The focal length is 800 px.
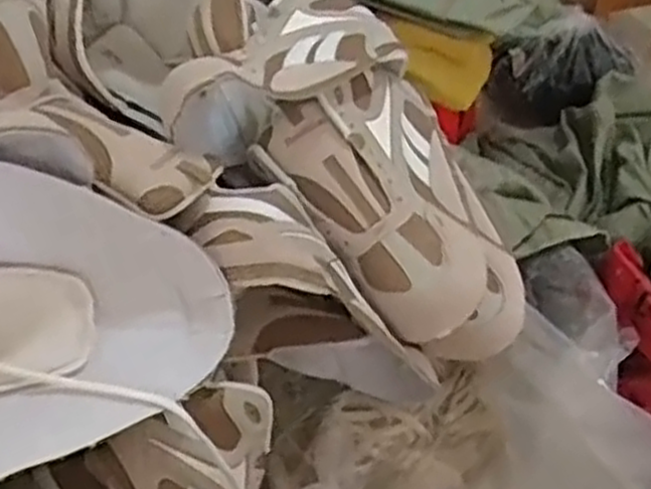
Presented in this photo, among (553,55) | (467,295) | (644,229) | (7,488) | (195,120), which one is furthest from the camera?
(553,55)

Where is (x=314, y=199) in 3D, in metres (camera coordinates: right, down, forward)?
(-0.008, -0.035, 0.621)

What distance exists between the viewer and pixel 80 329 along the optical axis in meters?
0.497

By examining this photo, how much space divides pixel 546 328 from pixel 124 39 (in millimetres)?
465

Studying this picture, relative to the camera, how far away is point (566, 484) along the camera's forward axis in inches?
23.24

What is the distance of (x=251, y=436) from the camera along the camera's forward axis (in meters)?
0.533

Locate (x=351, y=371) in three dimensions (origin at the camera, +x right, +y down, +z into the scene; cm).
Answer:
(2.3, 11.2, 69.7)

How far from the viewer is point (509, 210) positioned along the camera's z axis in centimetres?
80.1

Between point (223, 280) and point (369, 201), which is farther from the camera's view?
point (369, 201)

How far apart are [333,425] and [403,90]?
0.289 meters

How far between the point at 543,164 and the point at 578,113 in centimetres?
8.8

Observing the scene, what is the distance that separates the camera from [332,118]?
627mm

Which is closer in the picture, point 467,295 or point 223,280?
point 223,280

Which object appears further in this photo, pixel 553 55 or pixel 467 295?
pixel 553 55

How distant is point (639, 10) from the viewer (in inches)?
54.85

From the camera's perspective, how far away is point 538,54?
3.985ft

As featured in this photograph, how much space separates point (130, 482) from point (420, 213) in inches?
11.21

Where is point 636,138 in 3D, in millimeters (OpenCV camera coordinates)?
(435, -149, 1105)

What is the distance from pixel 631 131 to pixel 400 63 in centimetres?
56.0

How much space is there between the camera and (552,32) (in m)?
1.191

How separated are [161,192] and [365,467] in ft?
0.996

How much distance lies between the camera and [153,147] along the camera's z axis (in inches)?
21.73

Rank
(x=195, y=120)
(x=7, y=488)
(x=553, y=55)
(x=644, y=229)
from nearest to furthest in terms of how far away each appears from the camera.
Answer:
(x=7, y=488)
(x=195, y=120)
(x=644, y=229)
(x=553, y=55)
